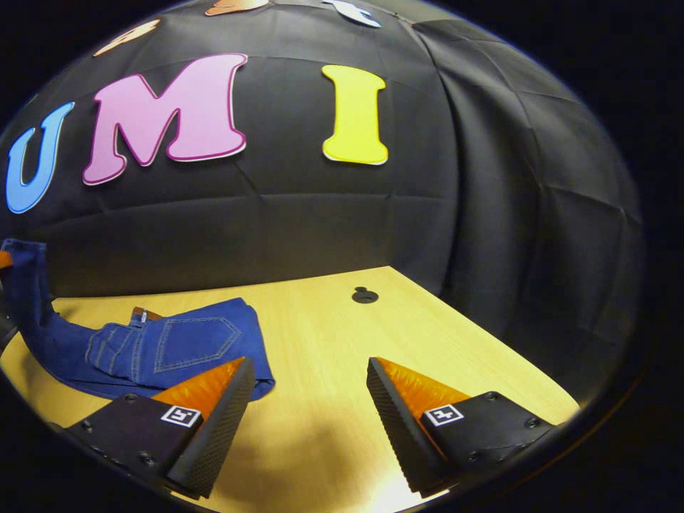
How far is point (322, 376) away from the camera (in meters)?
0.253

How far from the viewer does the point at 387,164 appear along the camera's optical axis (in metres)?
0.483

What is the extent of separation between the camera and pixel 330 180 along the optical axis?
446mm

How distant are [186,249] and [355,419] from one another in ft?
1.458

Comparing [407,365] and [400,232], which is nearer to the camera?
[407,365]

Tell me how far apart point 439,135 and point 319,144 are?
376mm

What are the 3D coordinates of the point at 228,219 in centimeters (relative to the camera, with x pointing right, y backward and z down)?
(-21.6, -39.3, -8.4)

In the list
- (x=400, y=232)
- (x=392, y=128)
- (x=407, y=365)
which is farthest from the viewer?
(x=400, y=232)

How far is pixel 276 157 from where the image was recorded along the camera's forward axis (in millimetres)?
381

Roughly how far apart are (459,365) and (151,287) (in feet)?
2.048

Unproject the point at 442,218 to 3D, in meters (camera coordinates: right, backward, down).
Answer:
(0.301, -0.624, -0.127)

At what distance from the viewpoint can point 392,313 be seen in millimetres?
400

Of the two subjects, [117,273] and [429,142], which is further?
[429,142]

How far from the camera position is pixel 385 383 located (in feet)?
0.342

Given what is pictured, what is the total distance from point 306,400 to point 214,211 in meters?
0.389

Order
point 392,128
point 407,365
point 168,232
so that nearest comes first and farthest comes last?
point 407,365, point 168,232, point 392,128

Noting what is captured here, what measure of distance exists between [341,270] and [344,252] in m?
0.054

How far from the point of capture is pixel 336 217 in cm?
48.8

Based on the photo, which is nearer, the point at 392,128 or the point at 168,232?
the point at 168,232

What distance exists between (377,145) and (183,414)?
55.6 centimetres

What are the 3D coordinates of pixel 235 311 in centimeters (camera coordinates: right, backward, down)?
(-17.0, -33.0, 10.3)

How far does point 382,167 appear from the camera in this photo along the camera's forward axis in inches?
18.98

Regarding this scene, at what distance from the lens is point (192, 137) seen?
0.947ft
